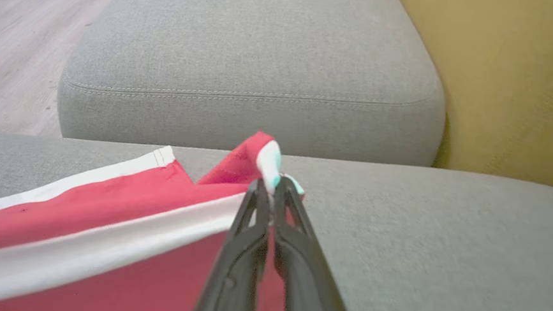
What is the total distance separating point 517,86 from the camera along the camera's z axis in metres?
0.354

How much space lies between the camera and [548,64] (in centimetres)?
31.8

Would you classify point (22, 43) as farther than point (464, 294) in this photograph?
Yes

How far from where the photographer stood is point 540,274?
223mm

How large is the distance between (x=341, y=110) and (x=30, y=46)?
3.821 feet

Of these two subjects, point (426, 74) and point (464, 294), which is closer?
point (464, 294)

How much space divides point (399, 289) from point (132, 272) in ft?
0.549

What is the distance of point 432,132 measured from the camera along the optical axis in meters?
0.440

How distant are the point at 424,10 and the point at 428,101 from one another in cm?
27.9

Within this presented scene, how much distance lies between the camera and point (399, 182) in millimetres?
285

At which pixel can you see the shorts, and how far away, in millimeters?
(50,290), 180 millimeters

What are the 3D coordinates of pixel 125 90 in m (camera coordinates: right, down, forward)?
(-0.194, -0.084, 0.398)

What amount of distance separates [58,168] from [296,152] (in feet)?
0.883

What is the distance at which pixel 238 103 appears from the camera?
40.2 centimetres

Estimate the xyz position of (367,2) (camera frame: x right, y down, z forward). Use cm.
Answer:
(15.4, -25.9, 54.0)

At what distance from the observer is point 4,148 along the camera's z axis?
0.935ft

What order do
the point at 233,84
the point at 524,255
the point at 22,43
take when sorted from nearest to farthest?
the point at 524,255 < the point at 233,84 < the point at 22,43

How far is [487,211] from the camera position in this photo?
26.3 centimetres
